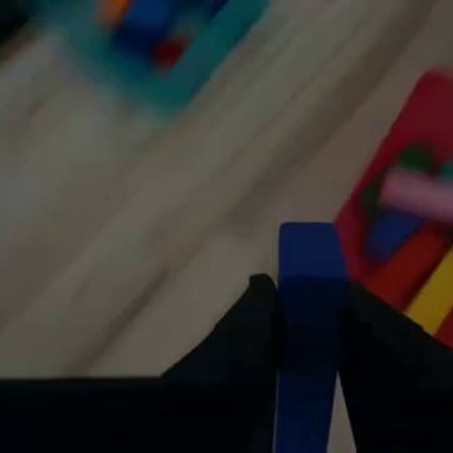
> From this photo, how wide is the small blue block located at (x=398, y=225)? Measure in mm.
It measures about 27 millimeters.
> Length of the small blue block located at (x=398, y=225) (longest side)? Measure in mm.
It's about 47 millimeters long.
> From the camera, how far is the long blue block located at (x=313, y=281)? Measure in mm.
Around 85 millimeters.
